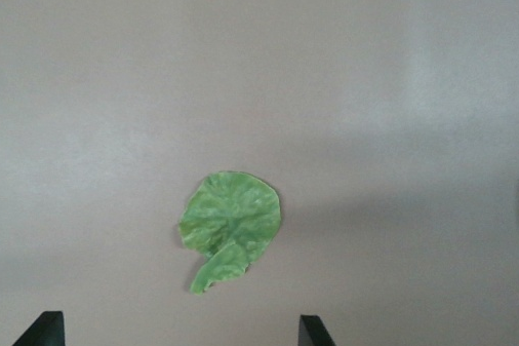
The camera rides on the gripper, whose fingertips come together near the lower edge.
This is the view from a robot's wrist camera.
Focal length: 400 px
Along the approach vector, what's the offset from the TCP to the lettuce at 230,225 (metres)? 0.280
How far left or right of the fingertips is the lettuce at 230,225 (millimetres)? right: 35
